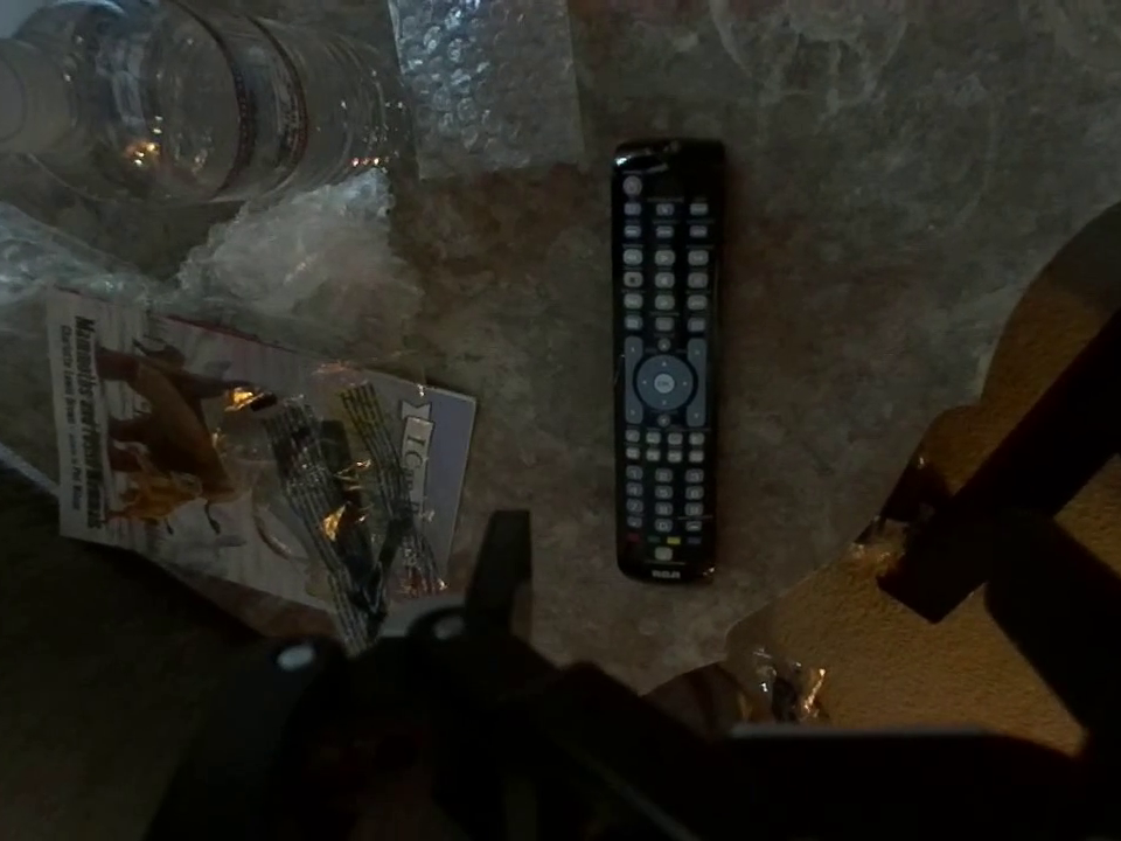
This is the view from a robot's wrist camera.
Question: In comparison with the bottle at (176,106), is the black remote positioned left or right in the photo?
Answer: right

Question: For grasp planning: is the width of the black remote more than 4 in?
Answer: no

